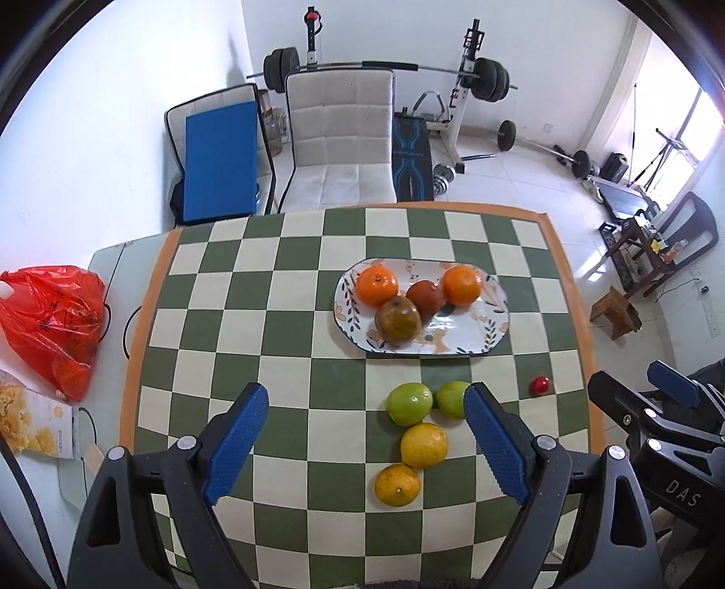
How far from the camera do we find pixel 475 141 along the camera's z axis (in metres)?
1.937

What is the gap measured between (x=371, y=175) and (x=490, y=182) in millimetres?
1150

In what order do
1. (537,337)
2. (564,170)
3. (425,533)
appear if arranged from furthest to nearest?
(564,170)
(537,337)
(425,533)

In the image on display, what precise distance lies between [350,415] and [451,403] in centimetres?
13.9

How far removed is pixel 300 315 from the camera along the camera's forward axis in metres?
0.428

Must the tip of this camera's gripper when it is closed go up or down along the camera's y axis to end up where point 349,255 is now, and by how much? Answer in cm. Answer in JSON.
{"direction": "up", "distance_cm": 12.7}

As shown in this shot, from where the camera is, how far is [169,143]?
0.773 metres

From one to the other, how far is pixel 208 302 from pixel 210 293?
0.017 m

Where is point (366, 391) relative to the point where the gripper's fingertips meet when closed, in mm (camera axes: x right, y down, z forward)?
(3, 83, 250)

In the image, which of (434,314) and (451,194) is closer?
(434,314)

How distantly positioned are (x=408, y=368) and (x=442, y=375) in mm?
52

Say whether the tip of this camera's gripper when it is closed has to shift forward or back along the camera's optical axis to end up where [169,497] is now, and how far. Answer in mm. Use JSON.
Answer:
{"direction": "back", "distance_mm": 85}

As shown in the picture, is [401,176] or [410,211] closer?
[410,211]

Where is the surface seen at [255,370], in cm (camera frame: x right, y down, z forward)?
(-16.4, 9.4, 38.8)

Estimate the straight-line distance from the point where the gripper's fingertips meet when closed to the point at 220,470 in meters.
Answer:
0.079

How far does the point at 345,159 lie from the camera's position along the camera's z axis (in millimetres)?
1024

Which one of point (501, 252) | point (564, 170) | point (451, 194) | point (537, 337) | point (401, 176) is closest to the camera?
point (537, 337)

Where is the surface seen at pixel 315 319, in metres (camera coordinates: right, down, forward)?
(-0.077, 0.017, 0.426)

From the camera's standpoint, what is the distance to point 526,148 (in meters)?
1.989

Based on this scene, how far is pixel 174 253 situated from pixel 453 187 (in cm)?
164.4

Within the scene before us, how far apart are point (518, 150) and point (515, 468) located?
2.748m

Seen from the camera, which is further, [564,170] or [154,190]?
[564,170]

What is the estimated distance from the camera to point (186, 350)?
0.396 m

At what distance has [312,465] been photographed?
1.094 ft

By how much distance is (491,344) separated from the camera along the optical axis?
38.5 centimetres

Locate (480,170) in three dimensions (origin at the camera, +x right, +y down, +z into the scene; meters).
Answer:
(0.846, -1.006, 1.734)

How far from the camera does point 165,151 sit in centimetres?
76.1
